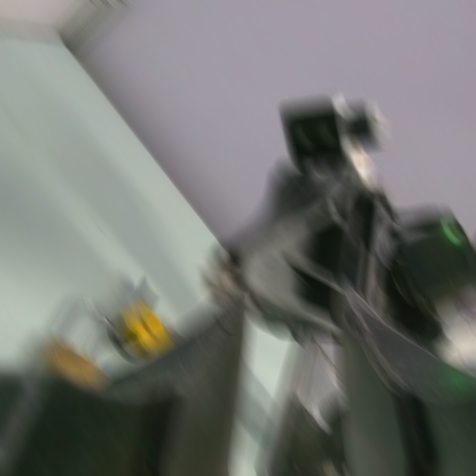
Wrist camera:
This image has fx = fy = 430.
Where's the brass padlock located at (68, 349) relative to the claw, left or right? Left.
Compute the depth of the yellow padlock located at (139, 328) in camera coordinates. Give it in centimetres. It's about 49.3 cm away.
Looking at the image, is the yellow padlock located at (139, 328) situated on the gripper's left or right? I'm going with left.
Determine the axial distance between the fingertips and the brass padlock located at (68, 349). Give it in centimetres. 10.3 cm from the fingertips.
